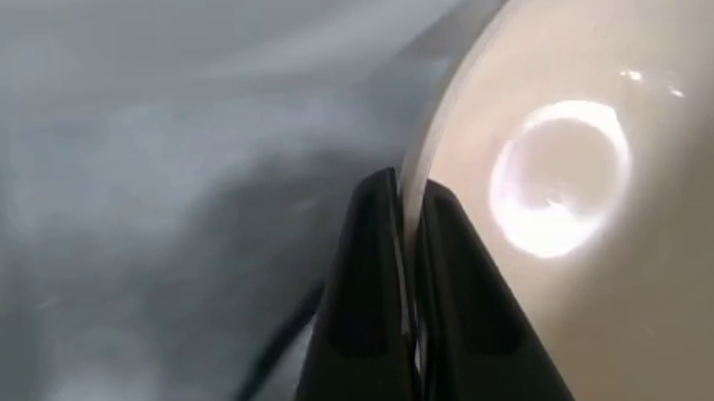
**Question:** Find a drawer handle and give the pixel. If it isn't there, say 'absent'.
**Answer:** absent

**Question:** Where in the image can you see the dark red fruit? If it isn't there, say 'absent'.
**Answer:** absent

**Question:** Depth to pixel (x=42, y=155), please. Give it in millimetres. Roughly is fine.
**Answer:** 632

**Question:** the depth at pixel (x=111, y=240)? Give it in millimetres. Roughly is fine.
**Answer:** 663

